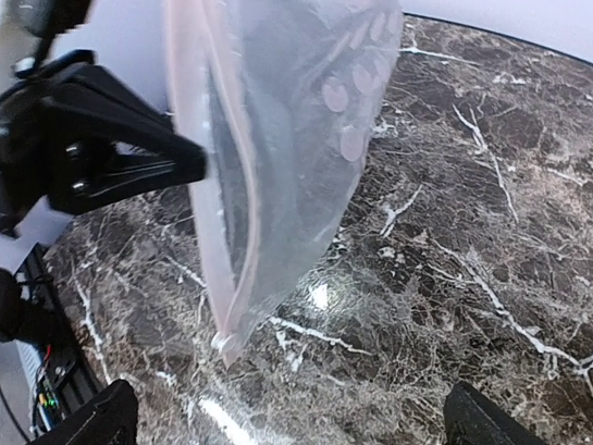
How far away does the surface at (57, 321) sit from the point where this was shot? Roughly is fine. 18 inches
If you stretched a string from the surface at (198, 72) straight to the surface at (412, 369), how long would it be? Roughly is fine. 11 inches
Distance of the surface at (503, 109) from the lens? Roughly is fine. 15 inches
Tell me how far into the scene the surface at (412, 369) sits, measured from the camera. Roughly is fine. 11 inches
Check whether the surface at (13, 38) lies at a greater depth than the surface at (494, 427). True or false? true
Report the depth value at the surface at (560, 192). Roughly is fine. 12 inches
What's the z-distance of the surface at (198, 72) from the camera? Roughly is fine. 6 inches
